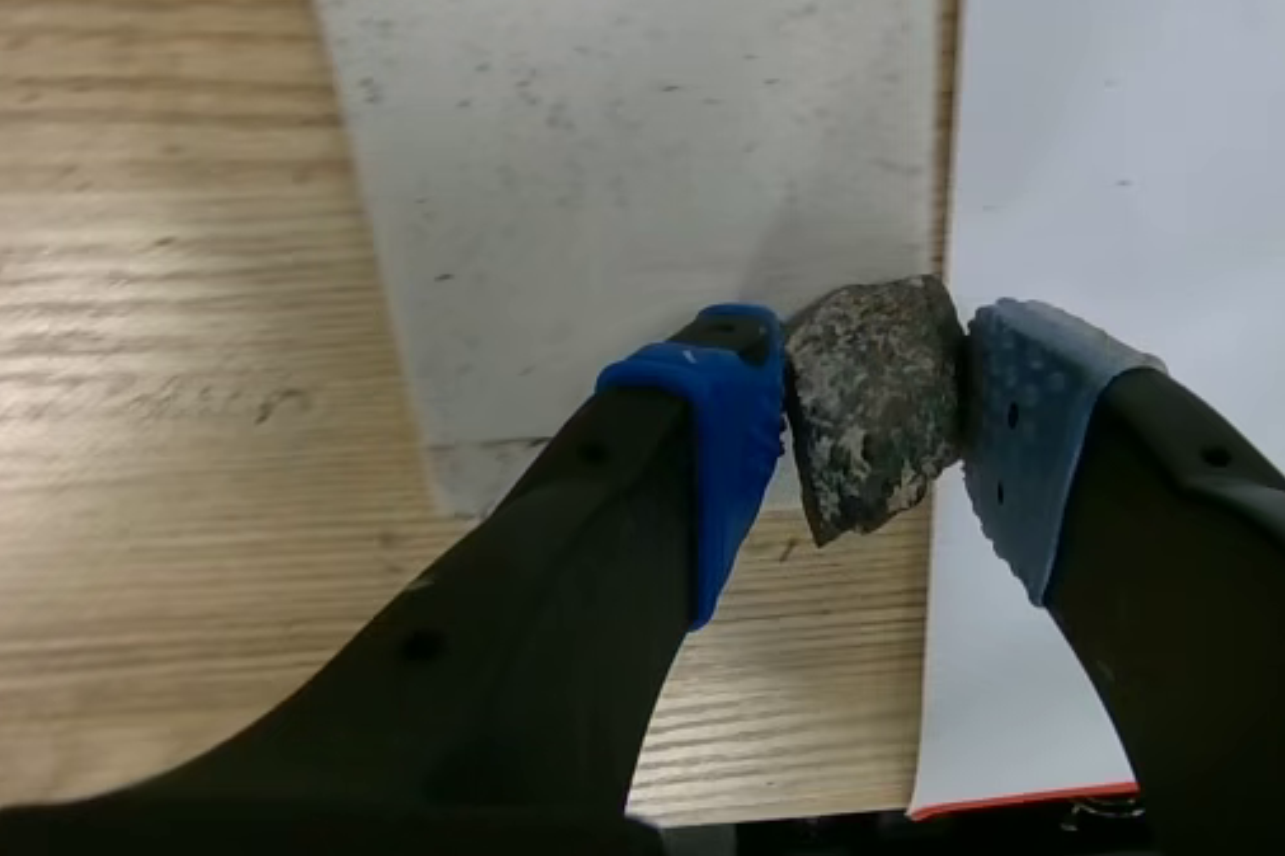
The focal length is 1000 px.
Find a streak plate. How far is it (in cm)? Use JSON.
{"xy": [628, 110], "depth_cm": 10.1}
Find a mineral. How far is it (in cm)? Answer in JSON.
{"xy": [867, 392], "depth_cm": 12.8}
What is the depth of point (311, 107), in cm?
11.0
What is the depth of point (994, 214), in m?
0.124
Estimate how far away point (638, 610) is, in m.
0.101
